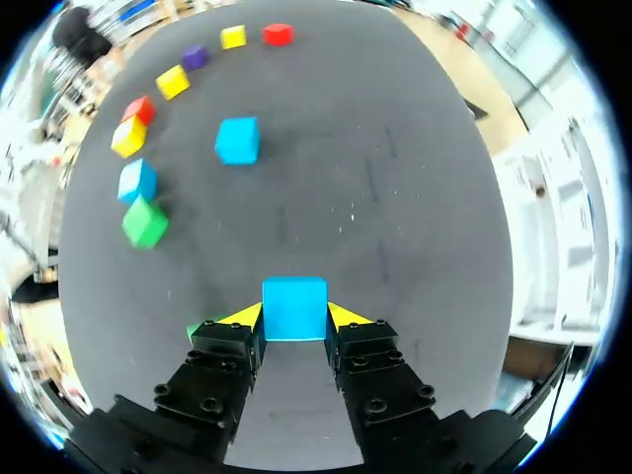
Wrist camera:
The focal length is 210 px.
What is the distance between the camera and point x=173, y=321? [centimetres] 15.3 centimetres
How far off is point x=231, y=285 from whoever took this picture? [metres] 0.162 metres
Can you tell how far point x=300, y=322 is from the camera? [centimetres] 9.1 centimetres
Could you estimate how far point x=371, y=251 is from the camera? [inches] 6.7 inches
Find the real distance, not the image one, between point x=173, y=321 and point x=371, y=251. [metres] 0.192 metres
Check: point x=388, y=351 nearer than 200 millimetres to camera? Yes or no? Yes
